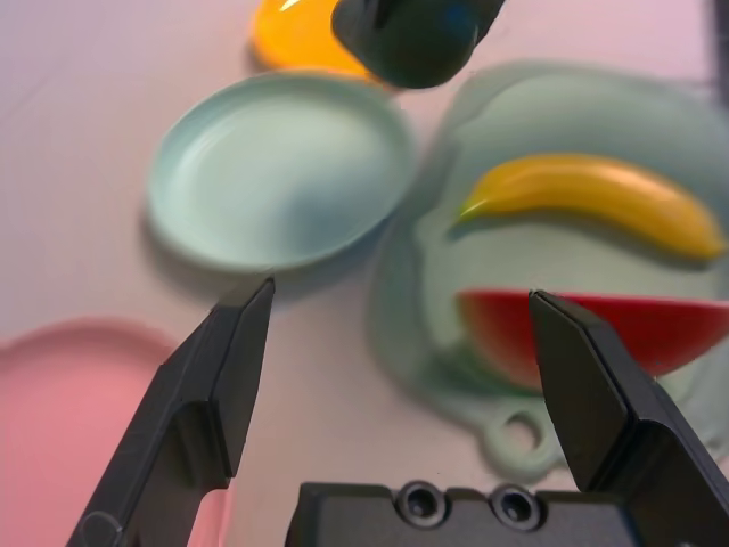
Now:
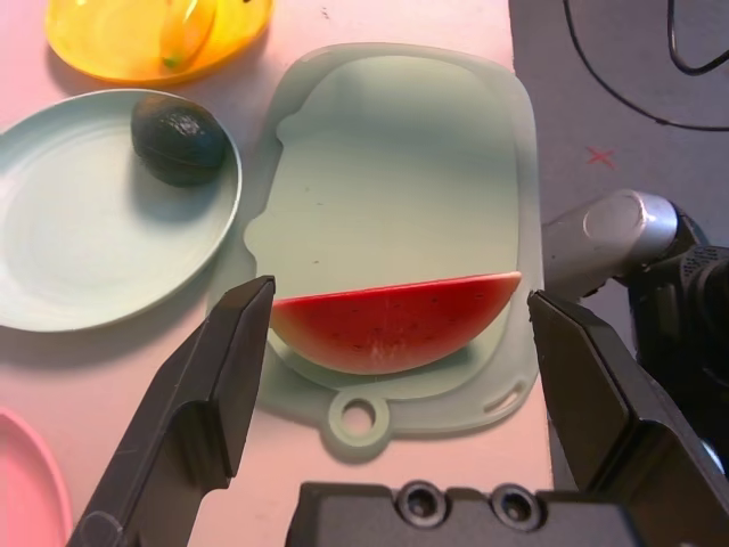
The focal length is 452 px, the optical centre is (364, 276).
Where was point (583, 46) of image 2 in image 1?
out of view
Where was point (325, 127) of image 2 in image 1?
[505, 135]
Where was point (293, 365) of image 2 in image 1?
[461, 363]
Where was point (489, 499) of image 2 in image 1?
on the gripper
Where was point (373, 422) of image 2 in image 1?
[537, 442]
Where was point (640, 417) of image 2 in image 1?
on the gripper
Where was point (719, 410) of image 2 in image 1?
out of view
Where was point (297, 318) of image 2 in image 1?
[500, 311]
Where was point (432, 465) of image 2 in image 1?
hidden
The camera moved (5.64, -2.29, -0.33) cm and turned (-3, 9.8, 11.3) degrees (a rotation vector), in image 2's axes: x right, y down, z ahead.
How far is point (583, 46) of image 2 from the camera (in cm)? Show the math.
In image 1: out of view, so can't triangulate
Estimated depth ≈ 144.3 cm
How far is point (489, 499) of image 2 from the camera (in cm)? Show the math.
In image 1: it moves with the camera, so can't triangulate
Estimated depth ≈ 6.1 cm
